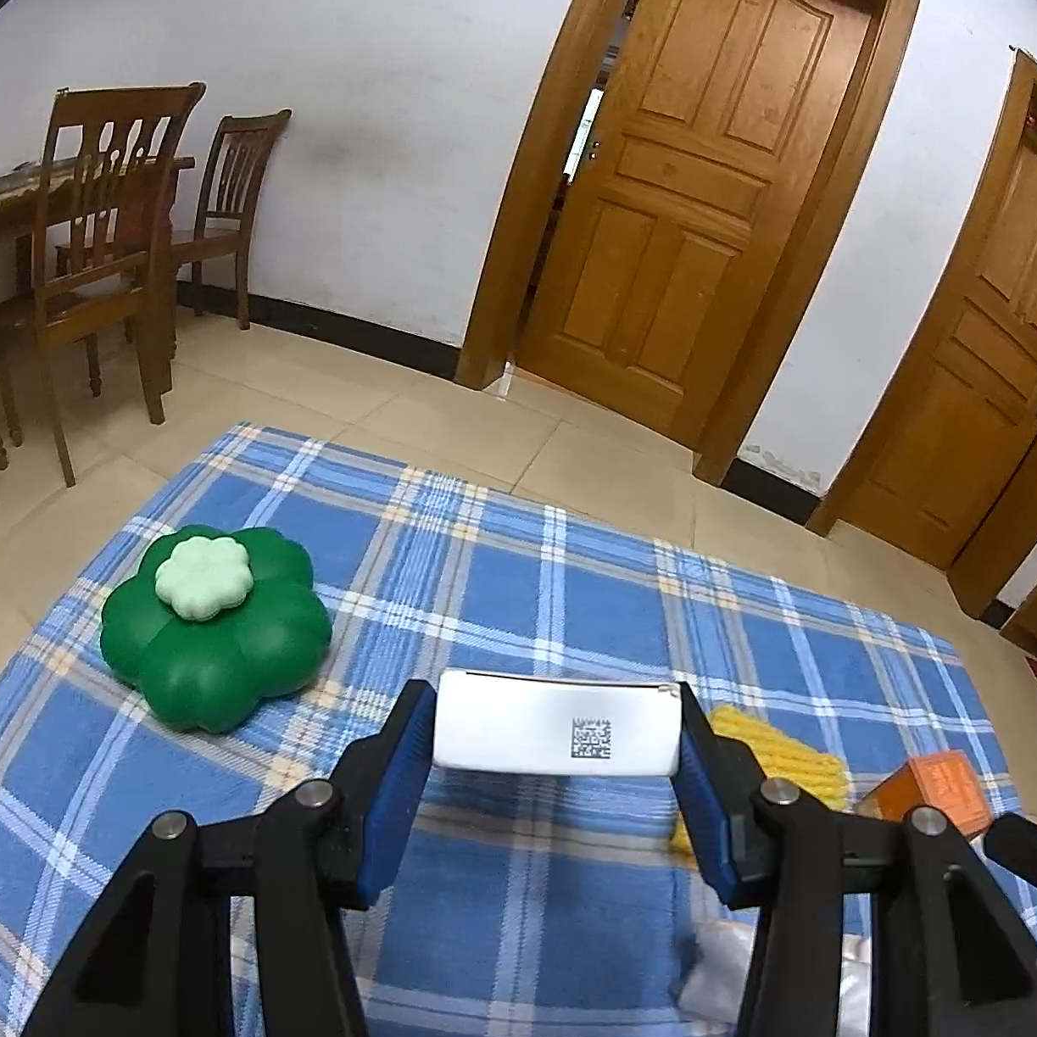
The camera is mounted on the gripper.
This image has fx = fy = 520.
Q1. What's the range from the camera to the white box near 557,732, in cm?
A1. Estimated at 9.8 cm.

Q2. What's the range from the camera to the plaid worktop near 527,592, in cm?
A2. Estimated at 25.1 cm.

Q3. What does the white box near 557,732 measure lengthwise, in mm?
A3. Best guess, 49 mm.

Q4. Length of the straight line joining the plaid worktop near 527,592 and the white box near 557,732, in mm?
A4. About 154 mm, straight-line.

